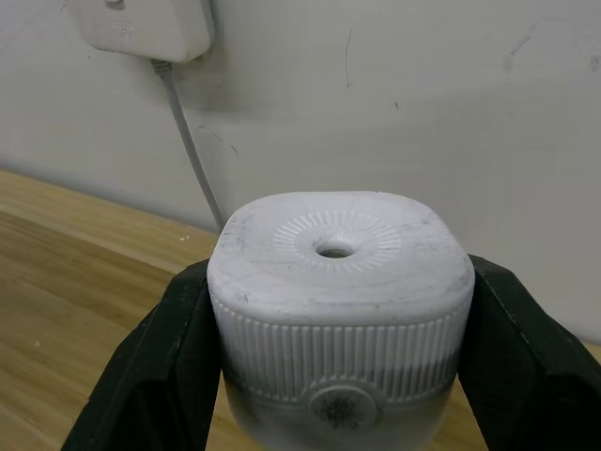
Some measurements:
### How far from the camera would you say the surface at <278, 380> is in cm? Round it.
7 cm.

### I'd like the distance from the camera to the surface at <324, 420>. (in cm) Round it.
7 cm.

### Seen from the camera, which is farther off, the surface at <146, 272> or the surface at <62, 383>?
The surface at <146, 272>.

